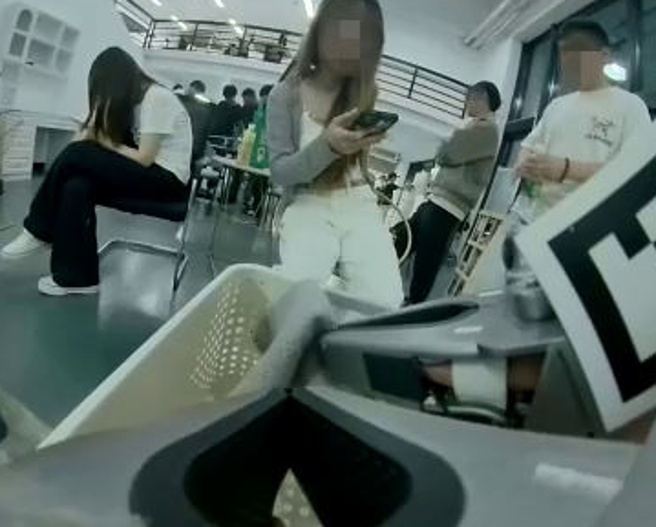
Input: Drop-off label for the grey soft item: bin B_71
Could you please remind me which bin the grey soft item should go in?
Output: The grey soft item should go in bin B_71.
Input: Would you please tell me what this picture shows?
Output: A wide-angle view from a gripper shows a pale basket up close, with several people sitting and standing in a large indoor room with a railed upper level.
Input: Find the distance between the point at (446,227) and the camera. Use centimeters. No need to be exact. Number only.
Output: 163
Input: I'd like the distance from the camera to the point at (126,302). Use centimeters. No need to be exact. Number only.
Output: 99
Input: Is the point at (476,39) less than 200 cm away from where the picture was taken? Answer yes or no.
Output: no
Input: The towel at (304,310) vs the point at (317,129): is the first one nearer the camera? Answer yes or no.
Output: yes
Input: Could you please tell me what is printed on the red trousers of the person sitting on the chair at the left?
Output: The seated person's trousers are actually black, not red, and no print is visible on them.
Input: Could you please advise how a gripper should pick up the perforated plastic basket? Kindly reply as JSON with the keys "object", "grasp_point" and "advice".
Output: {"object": "perforated plastic basket", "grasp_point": "upper rim", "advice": "Close the jaws firmly on the rim and lift slowly, keeping the basket level so nothing falls out."}
